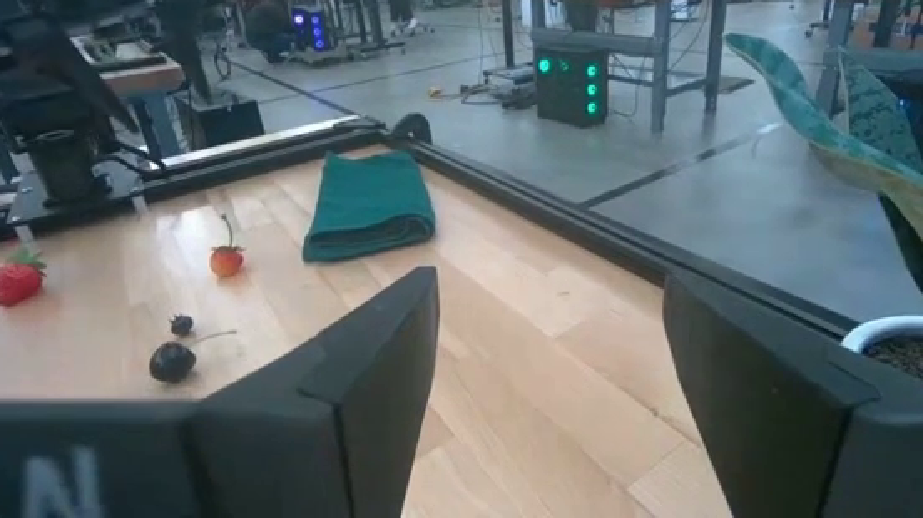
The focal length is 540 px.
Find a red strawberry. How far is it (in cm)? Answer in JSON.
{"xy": [20, 274], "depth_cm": 46.0}
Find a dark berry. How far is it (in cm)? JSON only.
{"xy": [173, 361], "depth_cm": 34.7}
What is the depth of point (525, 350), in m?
0.36
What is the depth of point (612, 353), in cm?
34.7
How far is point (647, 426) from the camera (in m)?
0.29
